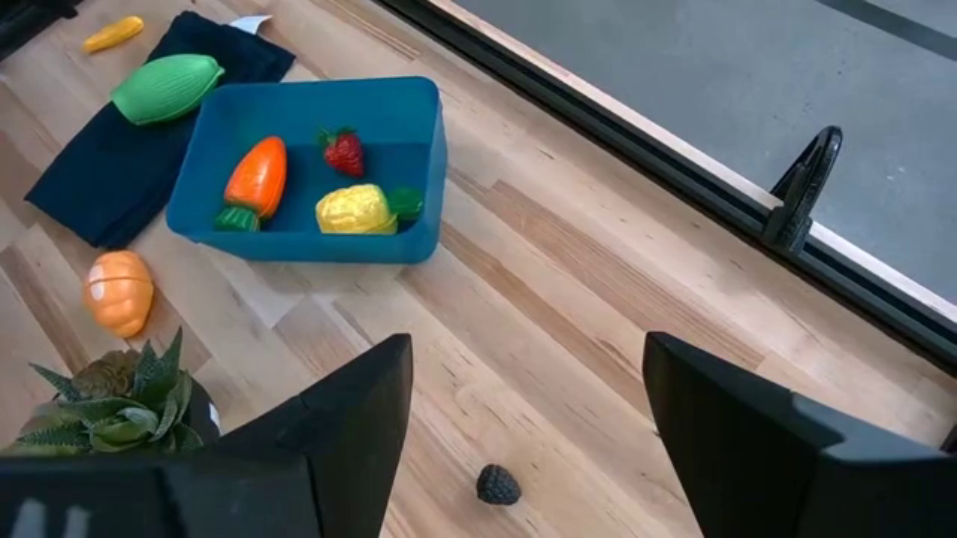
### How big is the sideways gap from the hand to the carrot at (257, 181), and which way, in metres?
left 0.189 m

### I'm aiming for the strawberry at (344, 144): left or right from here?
left

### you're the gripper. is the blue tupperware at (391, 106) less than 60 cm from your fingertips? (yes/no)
yes

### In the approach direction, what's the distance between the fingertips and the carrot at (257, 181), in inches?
10.9 in

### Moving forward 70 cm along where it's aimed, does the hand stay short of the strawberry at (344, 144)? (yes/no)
no

